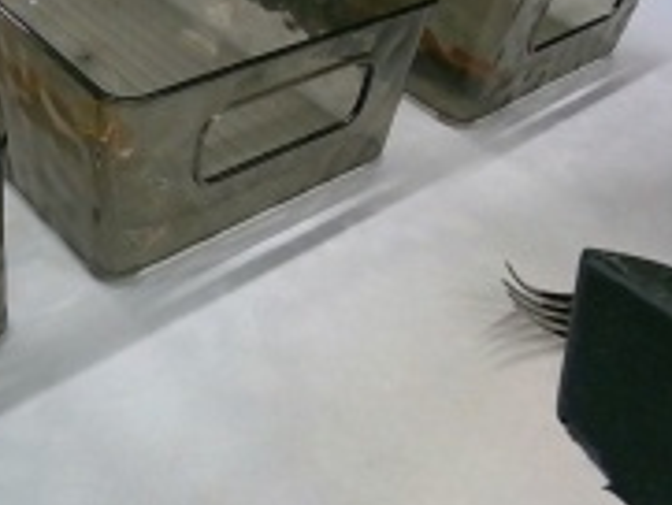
Camera-to-point at (180, 499) range? Answer in a sentence.
=> It's roughly 0.222 m from the lens.
Range to the fork tines at (532, 298)? Tell me briefly.
=> About 0.314 m.
Figure out whether the point at (399, 406) or the point at (243, 16) is nearer the camera. Answer in a sentence.
=> That would be the point at (399, 406).
Estimate the camera's range to the point at (510, 272). Tell me briefly.
=> Approximately 0.324 m.
What depth would a depth sensor at the camera report for the point at (647, 90)? Tell me briefly.
=> Roughly 0.459 m from the viewpoint.
